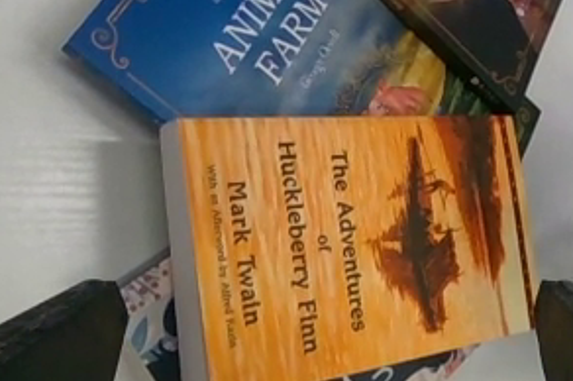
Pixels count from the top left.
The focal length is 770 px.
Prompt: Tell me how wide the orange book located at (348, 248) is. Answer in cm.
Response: About 10.5 cm

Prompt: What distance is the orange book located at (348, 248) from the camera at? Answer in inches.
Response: About 12.4 in

